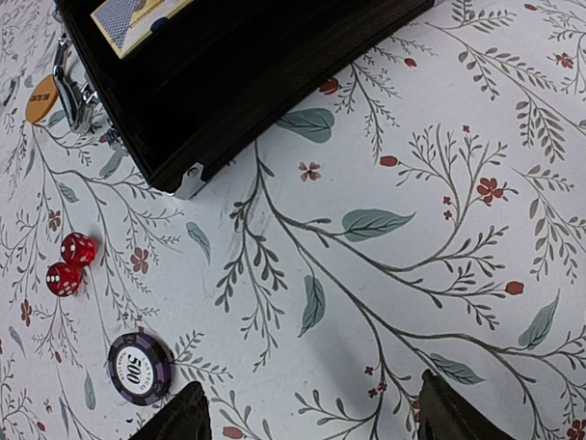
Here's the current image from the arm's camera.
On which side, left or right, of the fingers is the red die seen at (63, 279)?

Left, I think.

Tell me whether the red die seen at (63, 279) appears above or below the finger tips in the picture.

The red die seen at (63, 279) appears above the finger tips in the picture.

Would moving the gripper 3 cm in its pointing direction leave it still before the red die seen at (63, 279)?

Yes.

